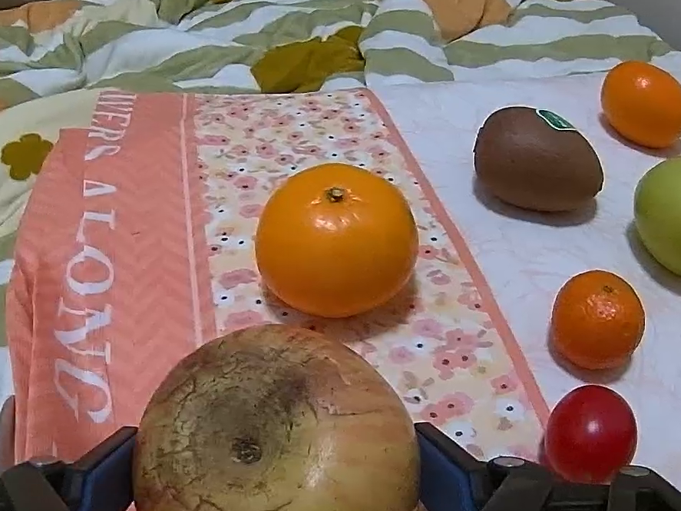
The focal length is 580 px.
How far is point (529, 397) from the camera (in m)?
0.185
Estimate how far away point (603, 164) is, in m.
0.270
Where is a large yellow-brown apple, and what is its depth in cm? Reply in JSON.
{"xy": [276, 462], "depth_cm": 11.7}
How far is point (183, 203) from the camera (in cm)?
26.6
